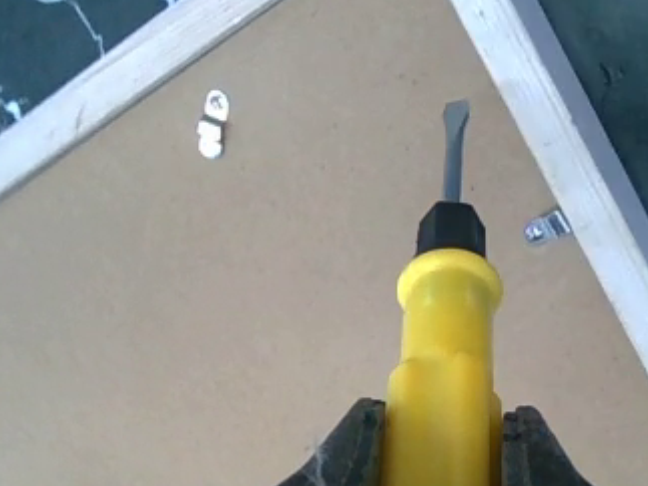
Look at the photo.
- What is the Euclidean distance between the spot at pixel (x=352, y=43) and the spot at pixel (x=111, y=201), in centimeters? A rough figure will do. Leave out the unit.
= 12
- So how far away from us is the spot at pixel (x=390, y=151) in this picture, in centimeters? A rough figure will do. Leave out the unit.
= 27
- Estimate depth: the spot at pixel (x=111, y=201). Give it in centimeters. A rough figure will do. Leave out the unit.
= 33
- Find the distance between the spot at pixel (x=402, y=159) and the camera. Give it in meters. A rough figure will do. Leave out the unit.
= 0.27
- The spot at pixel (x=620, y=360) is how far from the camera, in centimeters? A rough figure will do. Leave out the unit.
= 26
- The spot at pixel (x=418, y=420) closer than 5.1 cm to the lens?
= No.
